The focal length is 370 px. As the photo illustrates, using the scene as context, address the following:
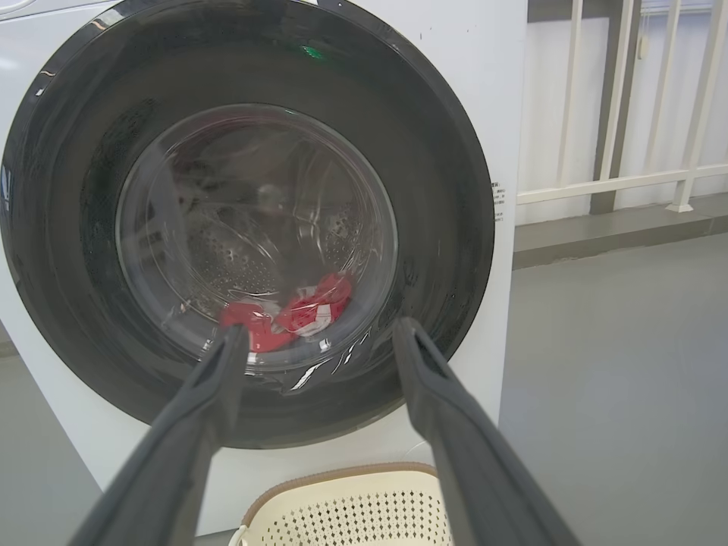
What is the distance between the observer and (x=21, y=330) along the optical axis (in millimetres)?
347

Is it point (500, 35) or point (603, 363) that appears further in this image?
point (603, 363)

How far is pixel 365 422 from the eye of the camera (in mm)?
438

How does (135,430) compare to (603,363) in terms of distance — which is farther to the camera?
(603,363)

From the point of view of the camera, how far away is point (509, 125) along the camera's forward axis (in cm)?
38.4

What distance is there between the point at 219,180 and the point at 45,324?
0.218m

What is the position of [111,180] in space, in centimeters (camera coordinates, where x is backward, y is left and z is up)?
(-31.6, 23.2, 8.4)

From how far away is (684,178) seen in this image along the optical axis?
1.434 metres

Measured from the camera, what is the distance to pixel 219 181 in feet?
1.273

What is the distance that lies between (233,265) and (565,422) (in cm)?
64.8

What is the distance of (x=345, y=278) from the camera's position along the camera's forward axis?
1.543 feet

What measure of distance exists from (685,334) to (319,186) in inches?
38.14

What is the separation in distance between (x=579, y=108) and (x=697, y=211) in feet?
2.059

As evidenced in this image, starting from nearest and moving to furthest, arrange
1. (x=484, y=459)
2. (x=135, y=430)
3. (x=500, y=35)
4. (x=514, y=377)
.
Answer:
(x=484, y=459) < (x=500, y=35) < (x=135, y=430) < (x=514, y=377)

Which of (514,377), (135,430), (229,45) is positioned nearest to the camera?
(229,45)

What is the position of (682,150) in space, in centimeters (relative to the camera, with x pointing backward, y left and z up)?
(-142.2, -118.6, 45.8)

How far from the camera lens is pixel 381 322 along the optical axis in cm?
42.1

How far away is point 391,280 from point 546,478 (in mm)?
438

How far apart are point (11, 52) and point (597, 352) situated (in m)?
1.075

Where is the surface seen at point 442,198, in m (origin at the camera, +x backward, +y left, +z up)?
(-0.361, -0.075, 0.071)

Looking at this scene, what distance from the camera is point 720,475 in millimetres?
582

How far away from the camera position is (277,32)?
0.923 ft

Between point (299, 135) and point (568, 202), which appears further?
point (568, 202)
